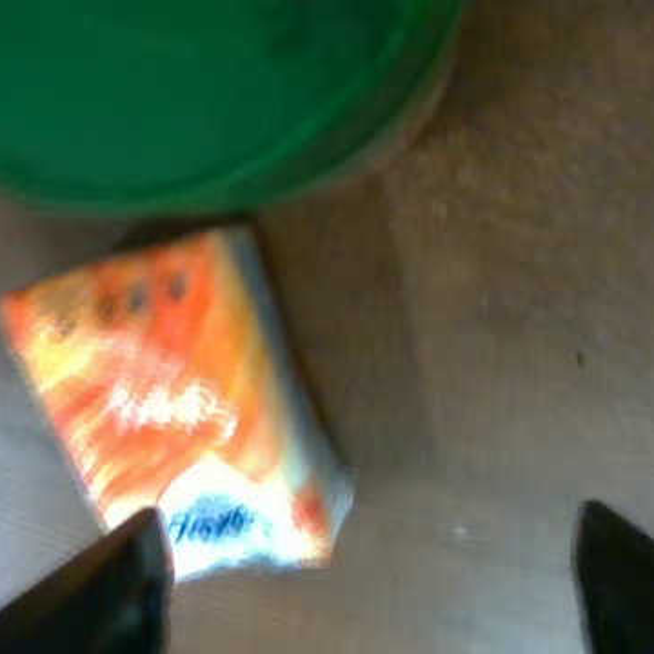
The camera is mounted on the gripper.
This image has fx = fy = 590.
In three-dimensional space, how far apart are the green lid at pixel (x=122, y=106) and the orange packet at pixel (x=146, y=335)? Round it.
Just about 5 cm.
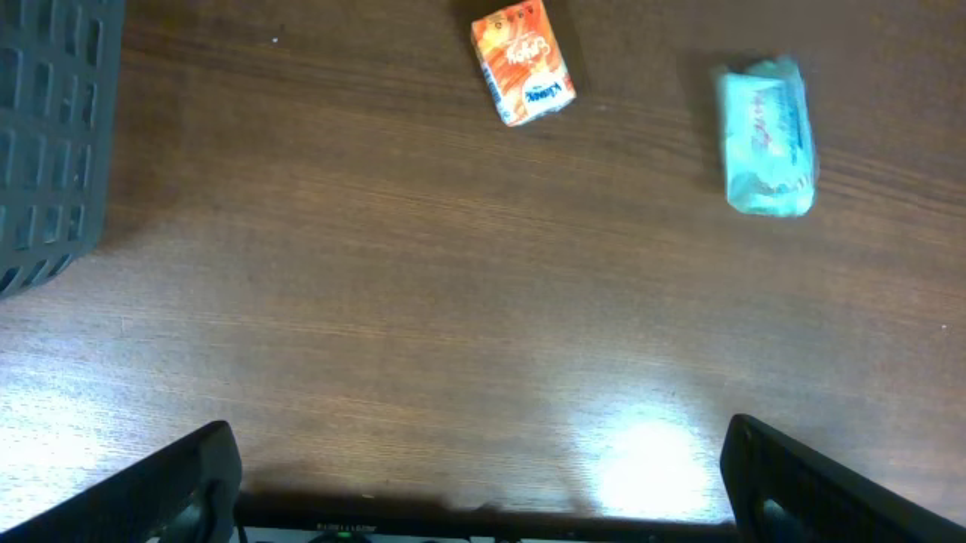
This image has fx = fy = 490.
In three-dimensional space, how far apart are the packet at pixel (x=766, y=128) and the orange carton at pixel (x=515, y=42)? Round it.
Just about 20 cm.
